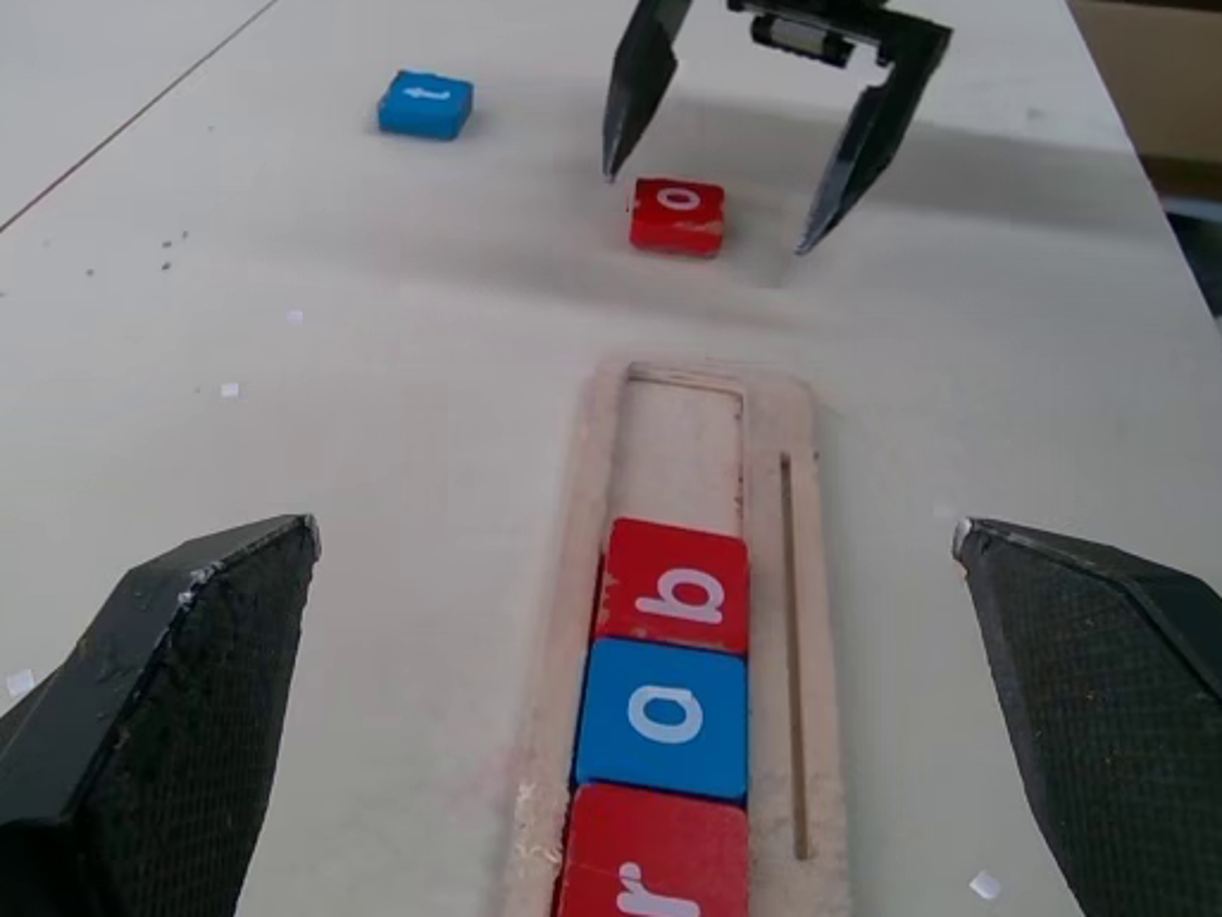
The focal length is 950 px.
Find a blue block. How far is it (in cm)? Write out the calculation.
Location: (665, 706)
Endpoints: (583, 709), (747, 727)
Size in the image = sqrt((747 - 583)^2 + (727 - 709)^2) = 165 px
Physical size: about 3.1 cm
Distance = focal length * physical size / size in the image = 950 * 3.1 / 165 = 17.8 cm
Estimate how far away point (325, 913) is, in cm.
15.6
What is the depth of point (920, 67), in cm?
28.1
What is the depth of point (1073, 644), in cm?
8.2
